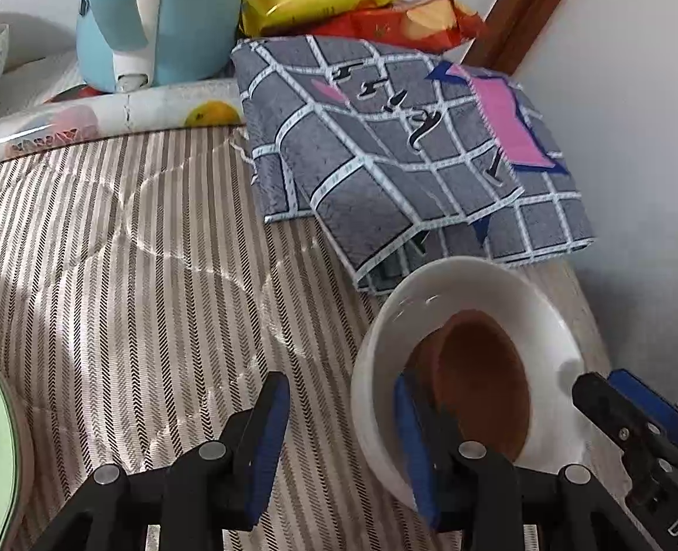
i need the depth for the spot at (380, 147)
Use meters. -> I'd say 0.194 meters.
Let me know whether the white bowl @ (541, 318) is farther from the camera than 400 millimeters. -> no
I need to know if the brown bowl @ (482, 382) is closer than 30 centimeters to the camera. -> yes
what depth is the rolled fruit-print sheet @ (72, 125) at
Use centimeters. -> Depth: 18.0 centimeters.
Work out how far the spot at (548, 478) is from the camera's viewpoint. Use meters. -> Around 0.066 meters.
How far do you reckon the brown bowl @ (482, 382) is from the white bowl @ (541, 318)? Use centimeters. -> Around 4.9 centimeters.
